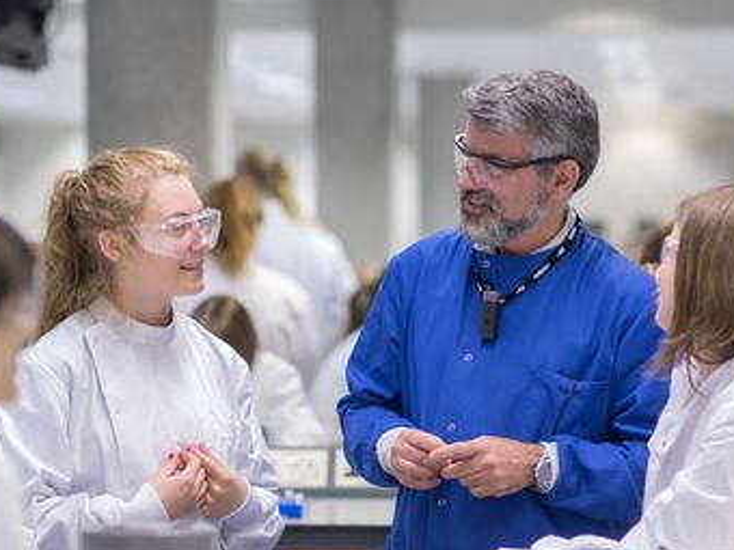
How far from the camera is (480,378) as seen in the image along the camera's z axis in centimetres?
404

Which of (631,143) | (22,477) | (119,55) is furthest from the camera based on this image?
(631,143)

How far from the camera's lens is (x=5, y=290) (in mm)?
2254

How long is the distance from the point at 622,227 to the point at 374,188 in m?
12.5

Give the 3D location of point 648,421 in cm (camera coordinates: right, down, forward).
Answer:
(54, 28, 401)

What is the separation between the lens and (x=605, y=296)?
4.04 meters

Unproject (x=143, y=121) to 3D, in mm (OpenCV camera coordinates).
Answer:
(-912, -625, 8579)

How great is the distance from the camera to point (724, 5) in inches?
667

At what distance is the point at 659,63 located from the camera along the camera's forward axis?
71.9ft

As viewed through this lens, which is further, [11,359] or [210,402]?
[210,402]

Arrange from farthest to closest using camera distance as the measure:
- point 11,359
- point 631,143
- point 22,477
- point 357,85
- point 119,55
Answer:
point 631,143
point 357,85
point 119,55
point 22,477
point 11,359

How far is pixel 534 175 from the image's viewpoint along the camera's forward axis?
4.02 metres

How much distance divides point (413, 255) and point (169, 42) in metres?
4.55

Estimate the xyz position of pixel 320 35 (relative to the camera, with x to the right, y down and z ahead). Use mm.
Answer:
(-372, -1911, 16854)

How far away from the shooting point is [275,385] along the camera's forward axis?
6860mm

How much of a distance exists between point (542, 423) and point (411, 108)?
77.2 feet

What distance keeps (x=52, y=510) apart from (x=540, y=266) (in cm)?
111

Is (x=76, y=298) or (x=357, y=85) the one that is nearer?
(x=76, y=298)

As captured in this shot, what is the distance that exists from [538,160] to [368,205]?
41.4 feet

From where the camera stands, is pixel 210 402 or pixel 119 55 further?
pixel 119 55

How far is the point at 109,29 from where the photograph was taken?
852 cm

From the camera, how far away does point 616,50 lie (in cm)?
2034

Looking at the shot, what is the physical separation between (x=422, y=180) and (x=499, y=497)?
17.2 metres
